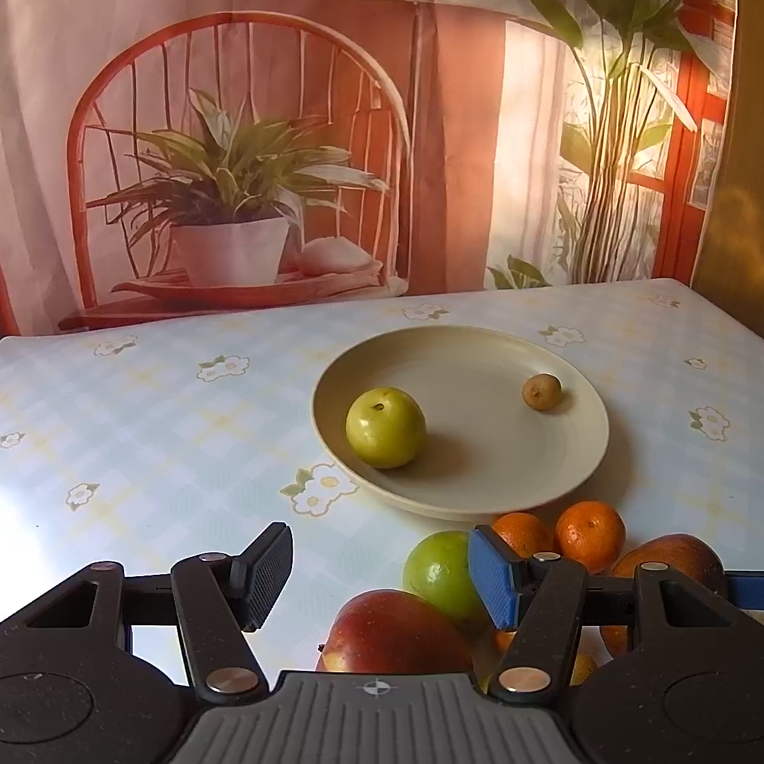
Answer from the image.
(1) Left or right: which way does the small brown fruit located at (540,391) travel to reach the red apple located at (385,630) in this shot?
Solution: left
(2) would the red apple located at (385,630) travel farther from the camera or closer to it on its way to the green apple located at (385,421)?
Solution: farther
(3) Looking at the gripper camera image, is the green apple located at (385,421) narrower than 33 millimetres? Yes or no?
Solution: no
(4) With respect to the camera, is the cream plate located at (492,457) moved farther or closer when it's brought to the red apple located at (385,630)?
Solution: closer
(5) For the red apple located at (385,630) to reach the small brown fruit located at (540,391), which depth direction relative to the camera is needed: farther or closer?
Solution: farther
(6) Looking at the picture, would you say the small brown fruit located at (540,391) is left or right of the green apple located at (385,421)?
Solution: right
(7) Relative to the red apple located at (385,630), is the small brown fruit located at (540,391) up or down in the image?
Solution: up
